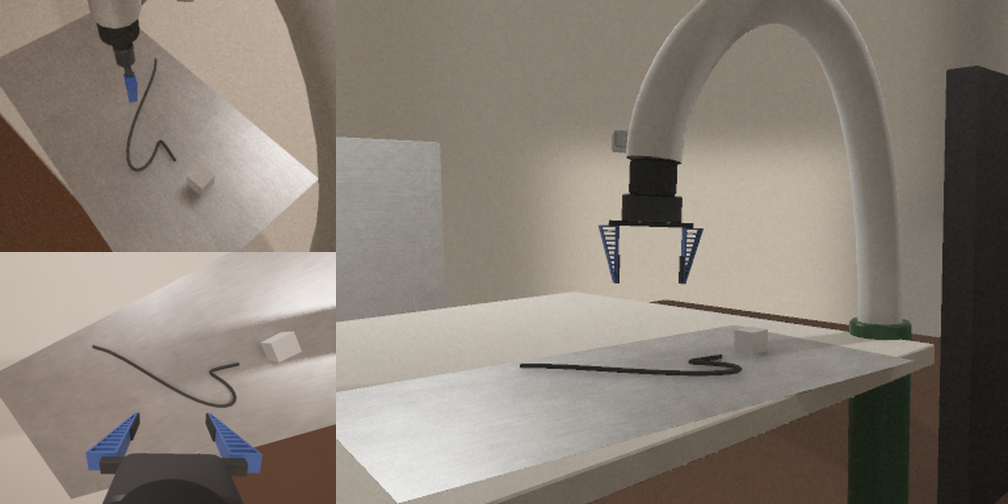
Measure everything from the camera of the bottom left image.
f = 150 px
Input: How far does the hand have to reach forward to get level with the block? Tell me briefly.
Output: Still 0.068 m.
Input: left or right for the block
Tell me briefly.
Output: Should be right.
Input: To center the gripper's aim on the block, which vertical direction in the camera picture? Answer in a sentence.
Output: The gripper should go up.
